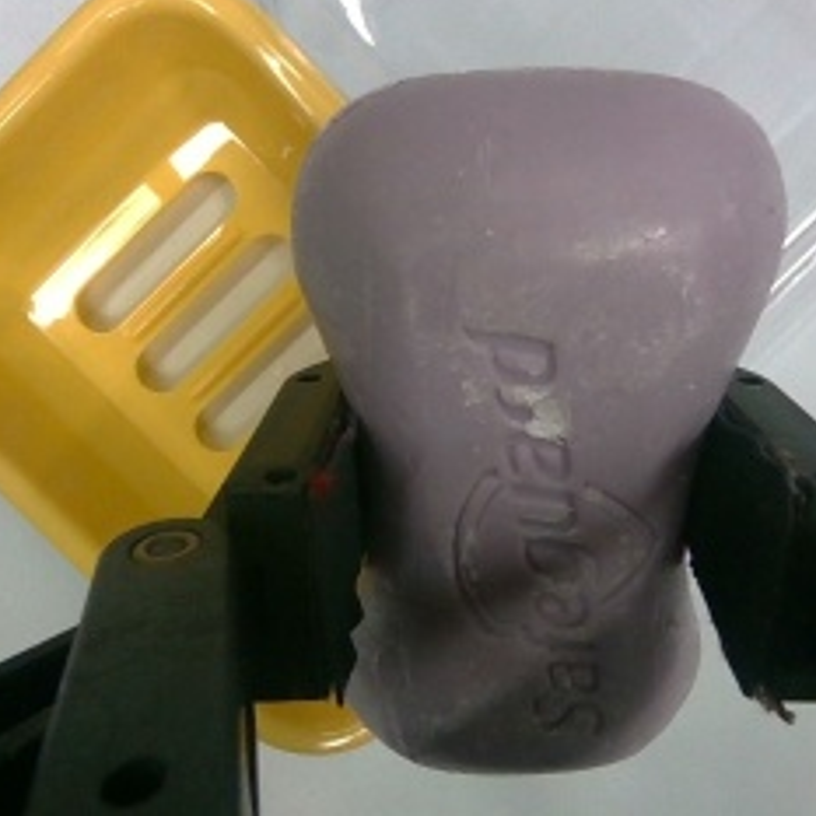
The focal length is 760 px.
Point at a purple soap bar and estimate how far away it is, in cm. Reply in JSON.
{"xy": [537, 225], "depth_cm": 7.1}
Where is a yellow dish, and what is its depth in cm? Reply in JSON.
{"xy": [78, 313], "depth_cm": 15.8}
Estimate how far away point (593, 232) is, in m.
0.07
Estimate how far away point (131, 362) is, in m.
0.16
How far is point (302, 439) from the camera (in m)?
0.08
